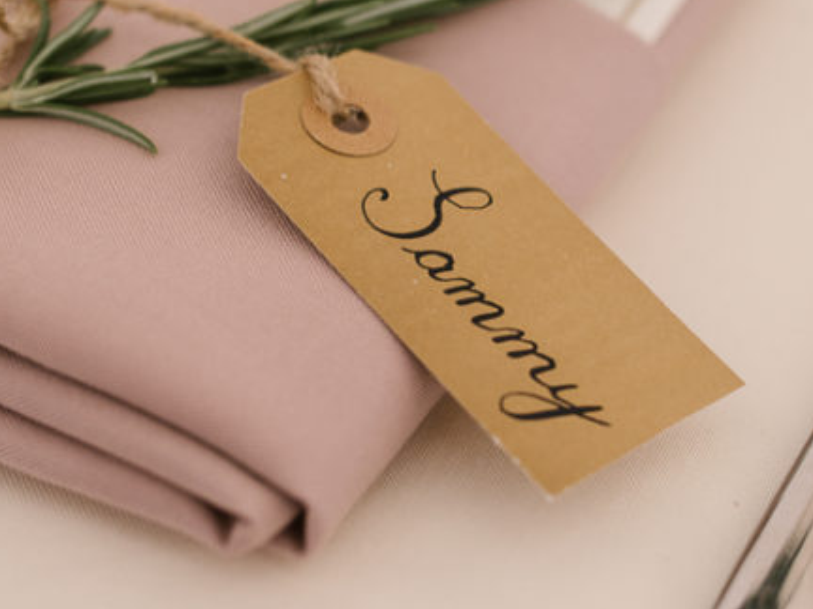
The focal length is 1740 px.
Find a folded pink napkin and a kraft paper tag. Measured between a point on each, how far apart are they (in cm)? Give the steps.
Folded pink napkin: at (174, 241), depth ≈ 30.4 cm
Kraft paper tag: at (477, 269), depth ≈ 31.0 cm
Gap across the image ≈ 5.3 cm
Depth gap = 31.0 − 30.4 = 0.6 cm
Distance = √(gap across the image² + depth gap²) = √(5.3² + 0.6²) = 5.3 cm
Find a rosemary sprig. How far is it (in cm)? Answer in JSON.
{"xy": [290, 23], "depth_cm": 34.1}
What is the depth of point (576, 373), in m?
0.301
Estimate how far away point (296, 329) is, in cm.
29.7
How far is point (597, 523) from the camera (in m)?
0.306
